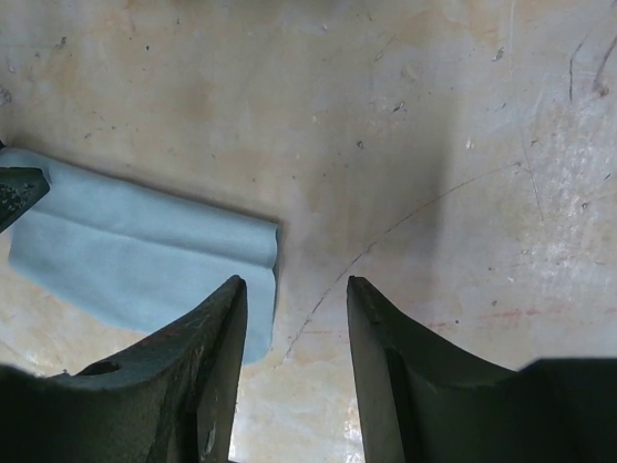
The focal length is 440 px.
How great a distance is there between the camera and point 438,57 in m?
0.135

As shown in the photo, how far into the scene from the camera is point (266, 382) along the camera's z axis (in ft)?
0.627

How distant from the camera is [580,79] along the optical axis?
0.125 metres

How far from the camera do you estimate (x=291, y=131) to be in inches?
6.14

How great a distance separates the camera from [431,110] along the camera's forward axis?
0.457 ft

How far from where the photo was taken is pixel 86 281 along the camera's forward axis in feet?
0.677

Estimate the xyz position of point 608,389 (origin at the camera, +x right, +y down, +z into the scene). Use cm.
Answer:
(2.3, 1.2, 3.3)

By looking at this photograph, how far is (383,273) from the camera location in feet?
0.525

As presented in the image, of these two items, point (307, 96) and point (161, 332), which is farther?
point (307, 96)

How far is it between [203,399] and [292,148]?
9.9 cm

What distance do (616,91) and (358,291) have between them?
0.309ft

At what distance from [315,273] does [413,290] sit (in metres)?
0.038

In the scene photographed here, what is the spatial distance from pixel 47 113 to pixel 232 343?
14.5cm

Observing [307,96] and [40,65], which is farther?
[40,65]

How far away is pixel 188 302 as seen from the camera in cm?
19.0

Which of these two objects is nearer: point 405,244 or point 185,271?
point 405,244

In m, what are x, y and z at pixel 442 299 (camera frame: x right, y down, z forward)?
(0.048, 0.024, 0.156)

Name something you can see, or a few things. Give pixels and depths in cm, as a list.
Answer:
- folded light blue cloth [133, 255]: 19.3 cm
